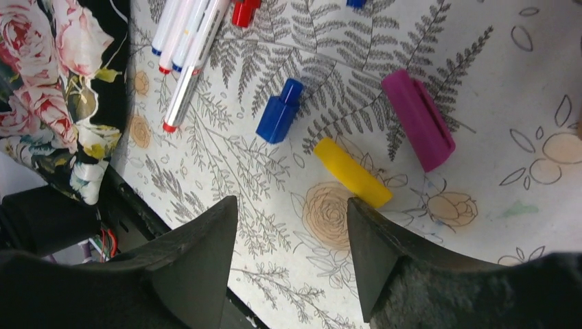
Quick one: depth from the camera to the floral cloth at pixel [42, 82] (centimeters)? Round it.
It's roughly 23cm from the lens.

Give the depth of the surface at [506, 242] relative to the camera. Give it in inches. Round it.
5in, roughly.

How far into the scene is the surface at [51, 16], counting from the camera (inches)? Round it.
8in, roughly.

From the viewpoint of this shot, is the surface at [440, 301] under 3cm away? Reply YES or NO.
NO.

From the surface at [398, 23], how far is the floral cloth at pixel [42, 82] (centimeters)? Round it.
26cm

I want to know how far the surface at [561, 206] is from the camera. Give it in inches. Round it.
The depth is 4in.

